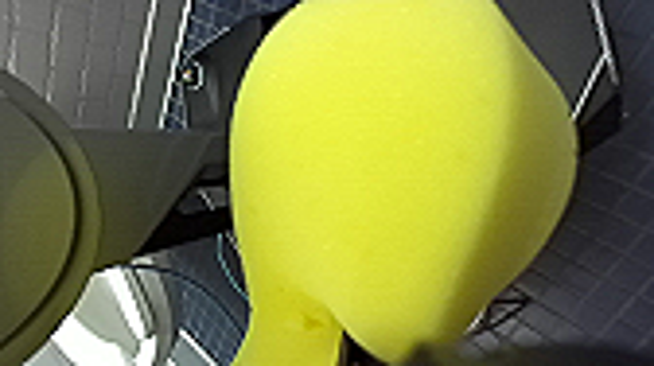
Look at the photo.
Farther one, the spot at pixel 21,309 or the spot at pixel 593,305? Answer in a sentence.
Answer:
Between the spot at pixel 21,309 and the spot at pixel 593,305, the object deeper in the scene is the spot at pixel 593,305.
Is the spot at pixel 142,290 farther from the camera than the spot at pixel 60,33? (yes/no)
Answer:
no
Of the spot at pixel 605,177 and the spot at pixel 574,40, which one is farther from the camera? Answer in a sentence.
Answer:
From the camera's viewpoint, the farther of the spot at pixel 574,40 and the spot at pixel 605,177 is the spot at pixel 605,177.
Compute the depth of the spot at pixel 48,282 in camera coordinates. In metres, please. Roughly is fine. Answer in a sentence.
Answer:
The spot at pixel 48,282 appears at a camera distance of 0.13 m.
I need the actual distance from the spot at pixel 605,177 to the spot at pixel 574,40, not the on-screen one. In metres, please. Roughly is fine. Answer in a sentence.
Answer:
The distance of the spot at pixel 605,177 from the spot at pixel 574,40 is about 0.35 m.
